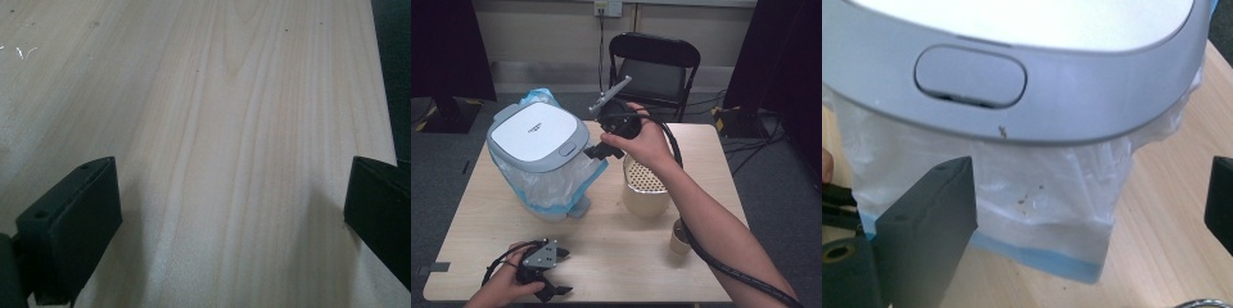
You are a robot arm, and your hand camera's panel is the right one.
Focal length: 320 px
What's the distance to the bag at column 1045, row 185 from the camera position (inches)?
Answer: 5
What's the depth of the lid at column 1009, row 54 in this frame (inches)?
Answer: 5
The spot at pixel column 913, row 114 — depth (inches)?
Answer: 5
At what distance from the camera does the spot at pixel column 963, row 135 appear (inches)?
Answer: 5
